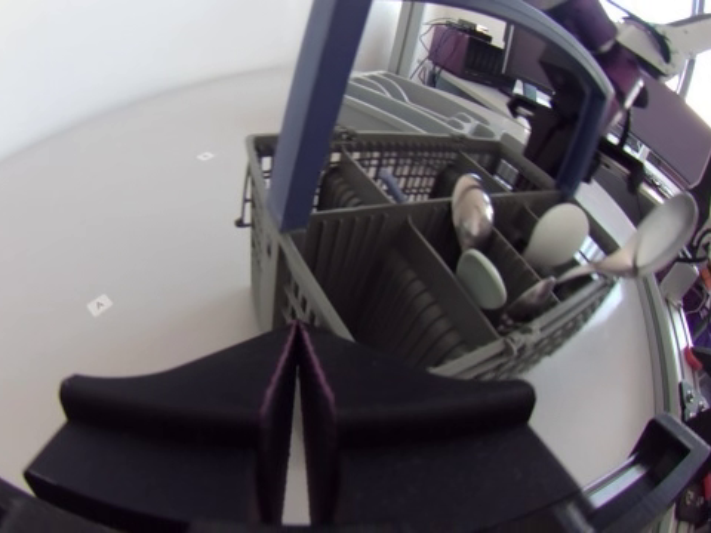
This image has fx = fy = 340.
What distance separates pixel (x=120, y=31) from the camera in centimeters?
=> About 34.7 cm
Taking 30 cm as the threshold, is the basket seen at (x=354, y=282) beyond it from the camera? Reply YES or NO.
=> NO
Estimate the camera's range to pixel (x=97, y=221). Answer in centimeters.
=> About 24.4 cm
